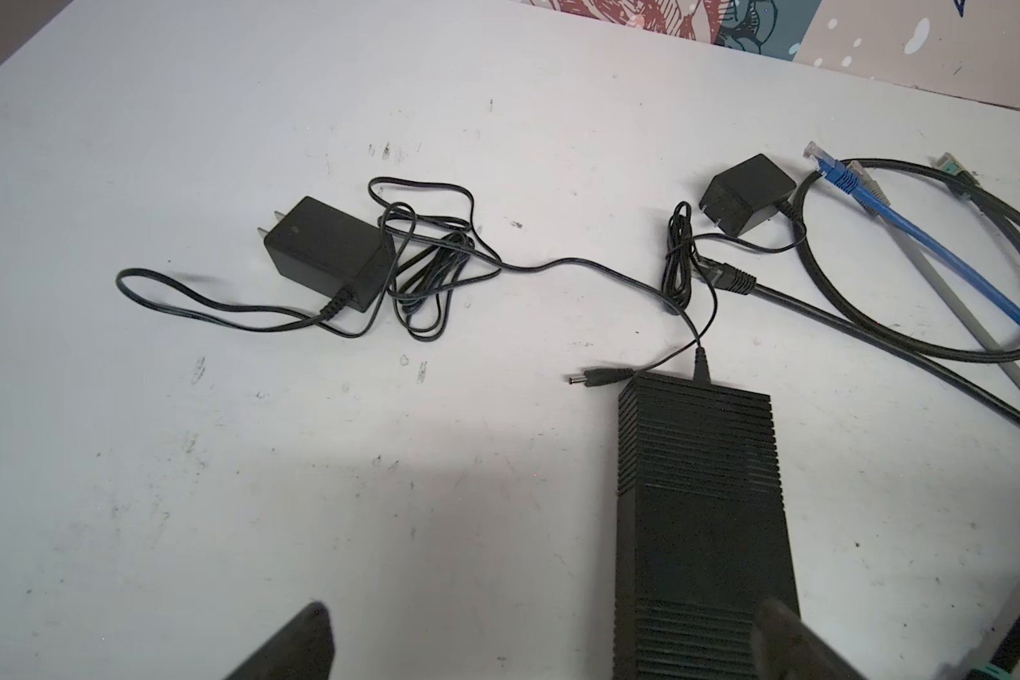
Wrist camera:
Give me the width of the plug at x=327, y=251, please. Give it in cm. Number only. 3.9
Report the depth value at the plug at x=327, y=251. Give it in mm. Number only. 206
